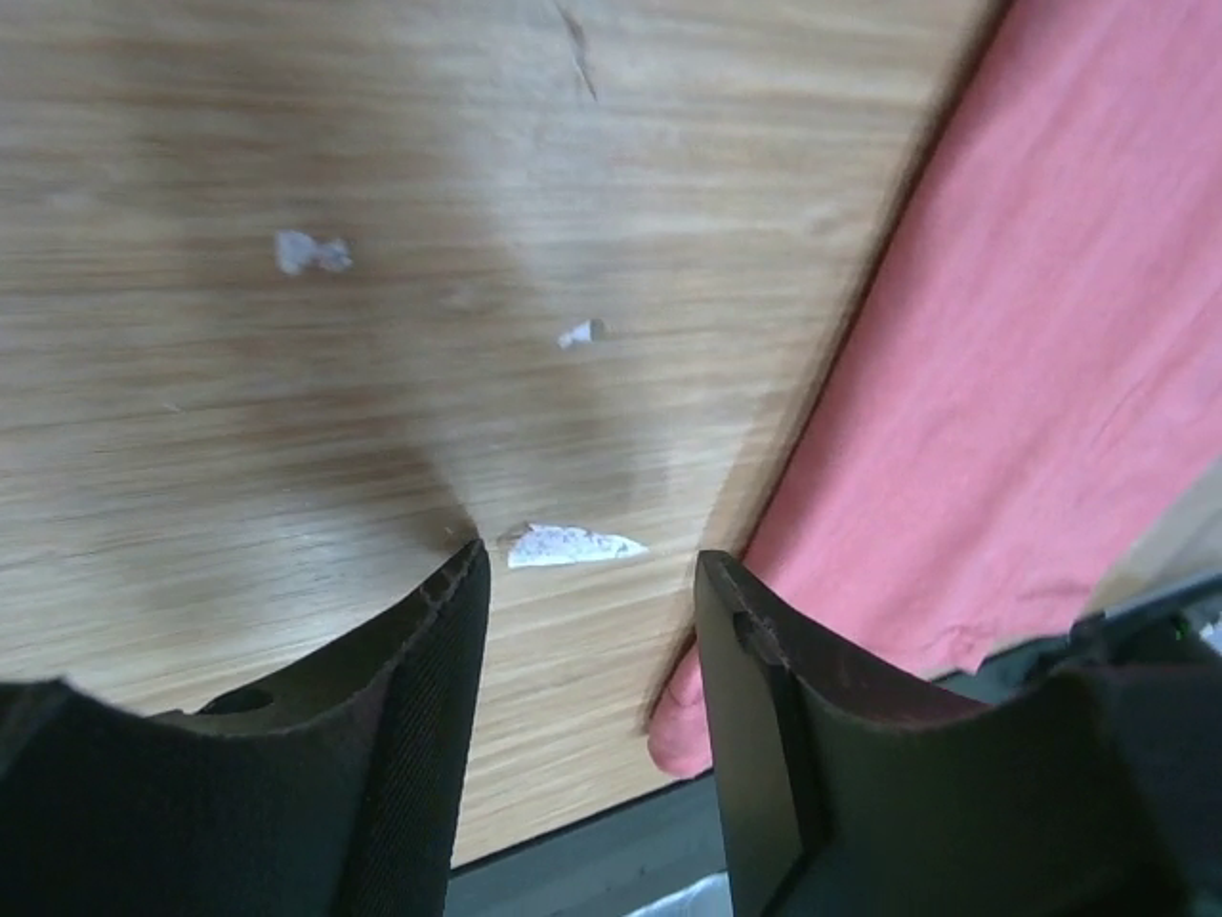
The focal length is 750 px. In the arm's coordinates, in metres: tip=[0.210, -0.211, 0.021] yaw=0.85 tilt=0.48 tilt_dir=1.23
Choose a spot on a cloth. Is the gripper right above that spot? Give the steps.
Cloth: pixel (1016, 411)
Going straight down, the gripper lands at: (573, 519)
Offset right in the picture ≈ 0.134 m
Offset up in the picture ≈ -0.013 m (measured in the arm's xy plane; from this camera angle, the point appears above the landing spot)
Picture right, in the arm's axes = (cos(yaw), sin(yaw)) = (cos(0.85), sin(0.85)) = (0.660, 0.751)
Picture up, in the arm's axes = (-sin(yaw), cos(yaw)) = (-0.751, 0.660)
Move = offset right · picture right + offset up · picture up = 0.134 · (0.660, 0.751) + (-0.013) · (-0.751, 0.660) = (0.098, 0.092) m
Goal = tip + move = (0.210, -0.211) + (0.098, 0.092) = (0.308, -0.119) m
Distance to move = √(0.098² + 0.092²) = 0.134 m
Lined up (within 0.02 m)? 0.134 ≥ 0.02, so no
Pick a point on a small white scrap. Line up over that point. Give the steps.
Small white scrap: pixel (545, 545)
Going straight down, the gripper lands at: (573, 519)
Offset right in the picture ≈ -0.007 m
Offset up in the picture ≈ -0.005 m
Picture right, in the arm's axes = (cos(yaw), sin(yaw)) = (cos(0.85), sin(0.85)) = (0.660, 0.751)
Picture up, in the arm's axes = (-sin(yaw), cos(yaw)) = (-0.751, 0.660)
Move = offset right · picture right + offset up · picture up = -0.007 · (0.660, 0.751) + (-0.005) · (-0.751, 0.660) = (-0.001, -0.009) m
Goal = tip + move = (0.210, -0.211) + (-0.001, -0.009) = (0.209, -0.220) m
Distance to move = √((-0.001)² + (-0.009)²) = 0.009 m
Already lined up (within 0.02 m)? 0.009 < 0.02, so yes
